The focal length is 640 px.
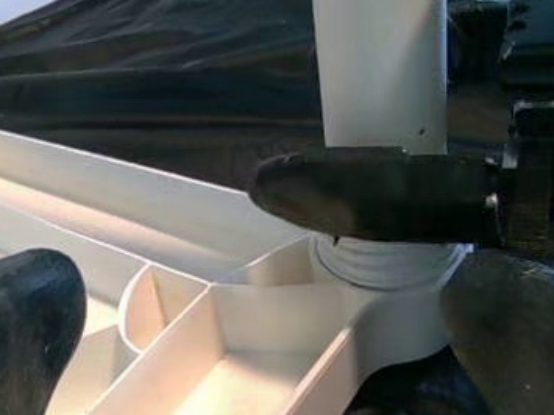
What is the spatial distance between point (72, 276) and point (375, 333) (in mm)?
154

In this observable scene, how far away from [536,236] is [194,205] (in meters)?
0.18

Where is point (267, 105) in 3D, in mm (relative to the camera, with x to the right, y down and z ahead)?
(-7, -73, 451)

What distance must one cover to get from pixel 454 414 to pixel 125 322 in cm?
12.5

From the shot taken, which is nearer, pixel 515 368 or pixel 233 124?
pixel 515 368

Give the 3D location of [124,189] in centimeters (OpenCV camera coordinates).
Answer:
(-8.5, -1.0, 34.0)

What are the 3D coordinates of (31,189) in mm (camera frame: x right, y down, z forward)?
(-162, -12, 399)

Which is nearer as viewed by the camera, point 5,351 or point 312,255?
point 5,351

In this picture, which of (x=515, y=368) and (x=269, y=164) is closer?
(x=515, y=368)

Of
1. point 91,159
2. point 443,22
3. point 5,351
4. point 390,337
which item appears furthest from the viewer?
point 91,159

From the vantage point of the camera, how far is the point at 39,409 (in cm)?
8.4

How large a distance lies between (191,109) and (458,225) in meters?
0.32

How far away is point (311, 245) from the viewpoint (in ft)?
0.80

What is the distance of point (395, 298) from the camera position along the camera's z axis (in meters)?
0.23

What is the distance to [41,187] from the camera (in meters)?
0.39

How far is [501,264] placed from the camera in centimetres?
9.2

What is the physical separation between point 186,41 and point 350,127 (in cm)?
41.7

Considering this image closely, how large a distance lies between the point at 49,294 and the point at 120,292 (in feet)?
0.65

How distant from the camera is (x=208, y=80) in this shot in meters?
0.49

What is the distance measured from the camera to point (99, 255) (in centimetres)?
28.2

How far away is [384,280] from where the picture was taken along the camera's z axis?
0.22m

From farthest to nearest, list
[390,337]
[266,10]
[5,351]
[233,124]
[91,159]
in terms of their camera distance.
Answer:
[266,10] → [233,124] → [91,159] → [390,337] → [5,351]

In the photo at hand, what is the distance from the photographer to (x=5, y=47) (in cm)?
66.3
